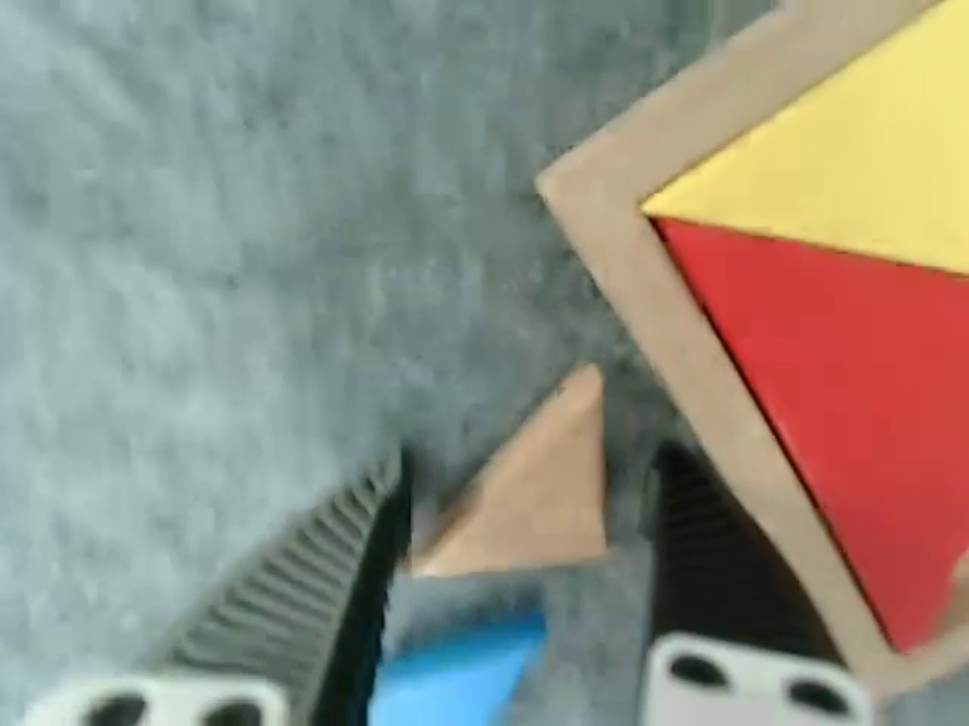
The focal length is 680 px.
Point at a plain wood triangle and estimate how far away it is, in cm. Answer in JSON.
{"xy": [533, 510], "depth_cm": 11.5}
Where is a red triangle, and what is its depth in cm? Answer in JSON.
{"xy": [850, 347], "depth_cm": 10.2}
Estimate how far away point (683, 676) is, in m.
0.075
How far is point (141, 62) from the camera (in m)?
0.093
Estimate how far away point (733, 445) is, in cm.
11.0
